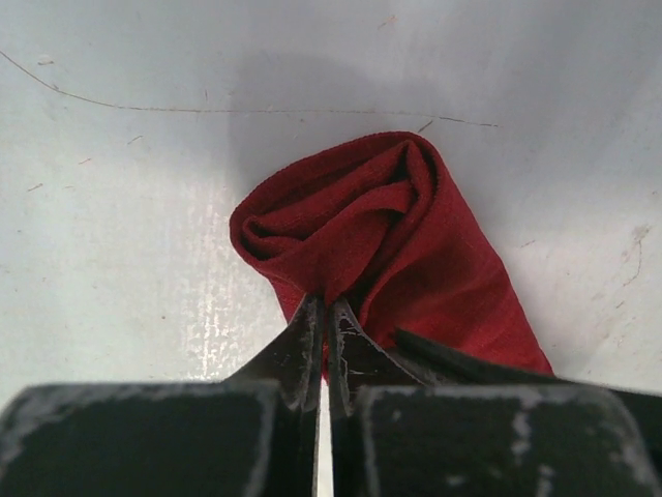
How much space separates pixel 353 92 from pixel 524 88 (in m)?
0.062

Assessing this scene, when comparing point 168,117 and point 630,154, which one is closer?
point 168,117

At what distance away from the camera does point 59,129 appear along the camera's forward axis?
0.129m

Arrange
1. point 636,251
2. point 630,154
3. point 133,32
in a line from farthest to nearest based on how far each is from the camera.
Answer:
point 636,251 → point 630,154 → point 133,32

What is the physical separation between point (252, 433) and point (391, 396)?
11 mm

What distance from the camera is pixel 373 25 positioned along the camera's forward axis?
0.430 ft

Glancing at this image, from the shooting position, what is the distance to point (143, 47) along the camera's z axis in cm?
12.1

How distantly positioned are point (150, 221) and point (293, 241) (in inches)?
1.98

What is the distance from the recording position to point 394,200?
0.148 meters

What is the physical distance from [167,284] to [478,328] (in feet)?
0.426

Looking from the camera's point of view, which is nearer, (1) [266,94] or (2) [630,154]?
(1) [266,94]

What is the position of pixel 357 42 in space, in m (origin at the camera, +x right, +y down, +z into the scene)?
(0.008, -0.062, 0.133)

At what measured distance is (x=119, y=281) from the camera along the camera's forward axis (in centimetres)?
16.5

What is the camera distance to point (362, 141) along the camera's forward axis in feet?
0.490

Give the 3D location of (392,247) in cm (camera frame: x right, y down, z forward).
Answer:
(2.1, 0.0, 15.4)

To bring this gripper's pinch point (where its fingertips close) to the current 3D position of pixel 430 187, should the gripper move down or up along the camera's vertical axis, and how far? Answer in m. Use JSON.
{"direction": "up", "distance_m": 0.039}

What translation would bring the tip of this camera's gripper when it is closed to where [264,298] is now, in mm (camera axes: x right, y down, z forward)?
(-27, 3, 37)

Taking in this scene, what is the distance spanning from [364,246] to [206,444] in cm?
12.2

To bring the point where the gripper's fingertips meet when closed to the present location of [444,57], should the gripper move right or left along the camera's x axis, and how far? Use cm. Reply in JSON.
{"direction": "right", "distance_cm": 3.7}

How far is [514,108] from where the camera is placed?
0.519 feet

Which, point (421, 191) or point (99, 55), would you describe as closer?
point (99, 55)

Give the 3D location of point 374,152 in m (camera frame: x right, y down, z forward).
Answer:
(0.015, -0.033, 0.152)

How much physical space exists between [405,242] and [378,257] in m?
0.011

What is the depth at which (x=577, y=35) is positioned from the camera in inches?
5.79

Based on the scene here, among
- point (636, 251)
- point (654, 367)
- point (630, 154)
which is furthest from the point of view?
point (654, 367)

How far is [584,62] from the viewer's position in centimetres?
15.4

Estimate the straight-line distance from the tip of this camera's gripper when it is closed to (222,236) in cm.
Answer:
4.7
